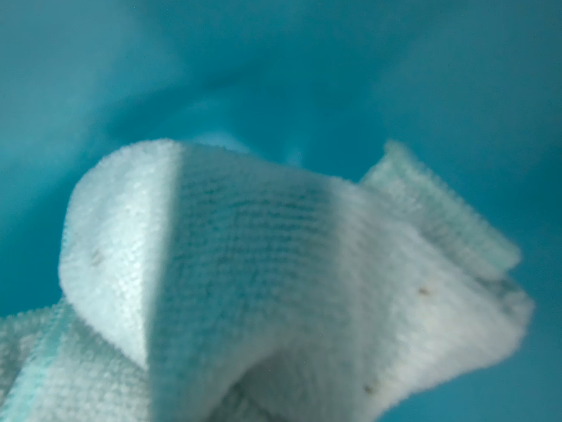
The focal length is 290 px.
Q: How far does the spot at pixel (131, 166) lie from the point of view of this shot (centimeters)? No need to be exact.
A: 7 cm.
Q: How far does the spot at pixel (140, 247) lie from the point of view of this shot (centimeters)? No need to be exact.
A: 7 cm.
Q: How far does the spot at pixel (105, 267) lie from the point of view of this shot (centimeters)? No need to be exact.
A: 7 cm.
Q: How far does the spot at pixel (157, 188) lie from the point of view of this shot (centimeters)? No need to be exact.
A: 7 cm.
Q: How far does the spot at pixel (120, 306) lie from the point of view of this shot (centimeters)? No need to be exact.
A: 7 cm.
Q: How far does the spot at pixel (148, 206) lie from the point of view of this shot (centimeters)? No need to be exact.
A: 7 cm.
